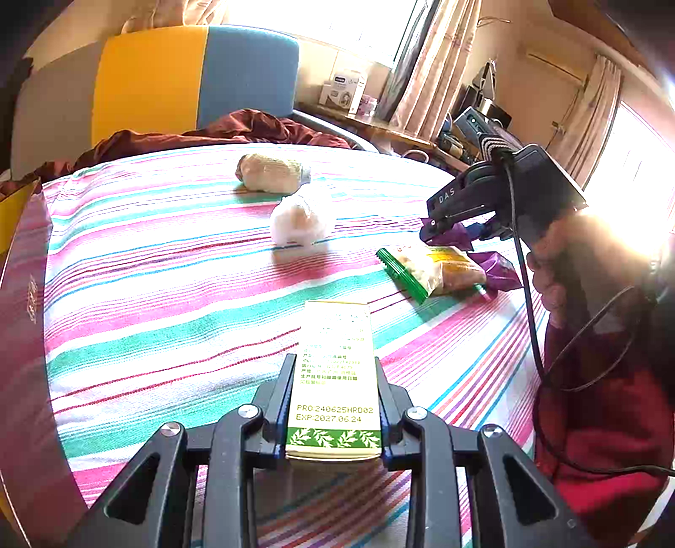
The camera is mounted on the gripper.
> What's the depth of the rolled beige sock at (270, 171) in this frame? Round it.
That's 0.22 meters.
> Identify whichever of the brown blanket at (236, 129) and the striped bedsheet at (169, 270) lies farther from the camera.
I think the brown blanket.
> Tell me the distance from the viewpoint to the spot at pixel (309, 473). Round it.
The camera is 0.09 meters from the spot at pixel (309, 473).
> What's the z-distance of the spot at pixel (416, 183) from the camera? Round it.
0.44 meters, roughly.
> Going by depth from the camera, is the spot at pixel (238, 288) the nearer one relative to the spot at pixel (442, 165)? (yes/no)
yes
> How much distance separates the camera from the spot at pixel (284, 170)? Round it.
About 0.23 meters from the camera.
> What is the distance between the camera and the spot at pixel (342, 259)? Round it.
0.20 meters or so.
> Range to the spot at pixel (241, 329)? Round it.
Around 0.13 meters.
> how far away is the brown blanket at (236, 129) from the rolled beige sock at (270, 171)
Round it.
Approximately 0.34 meters.
